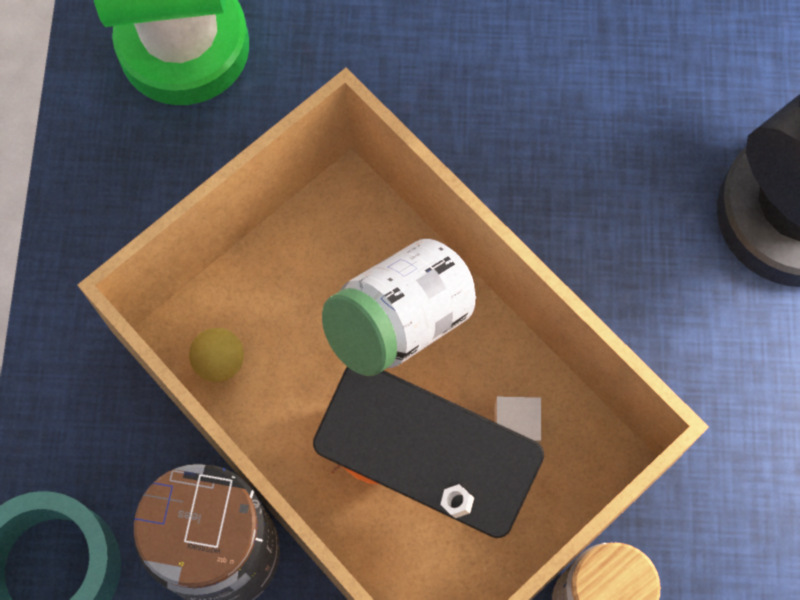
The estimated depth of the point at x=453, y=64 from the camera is 114.3 centimetres.
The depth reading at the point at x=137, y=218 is 110.0 centimetres.
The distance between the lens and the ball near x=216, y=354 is 101.6 centimetres.
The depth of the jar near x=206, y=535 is 87.5 centimetres.
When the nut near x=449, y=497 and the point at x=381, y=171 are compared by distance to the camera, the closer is the nut near x=449, y=497.
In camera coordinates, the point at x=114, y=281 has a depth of 97.4 centimetres.
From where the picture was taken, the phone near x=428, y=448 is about 94.7 centimetres away.
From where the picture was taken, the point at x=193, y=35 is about 107.6 centimetres away.
